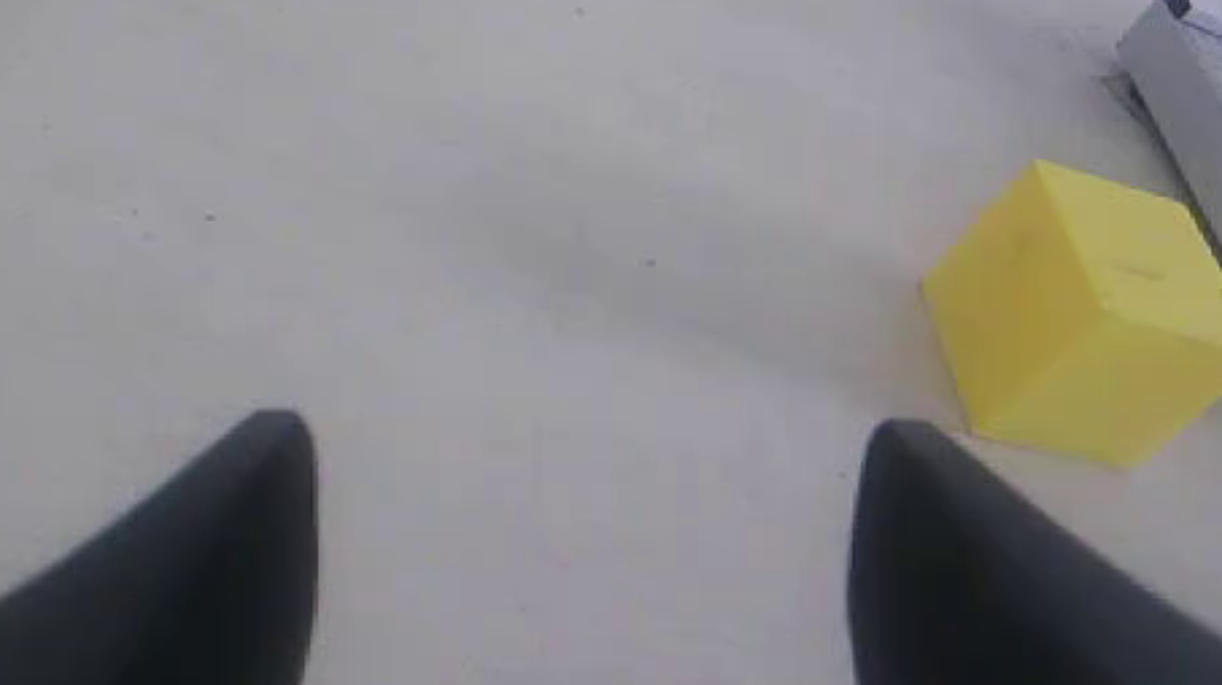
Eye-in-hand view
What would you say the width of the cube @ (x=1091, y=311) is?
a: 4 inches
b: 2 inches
a: 4 inches
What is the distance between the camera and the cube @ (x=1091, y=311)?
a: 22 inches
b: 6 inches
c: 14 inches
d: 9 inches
c: 14 inches
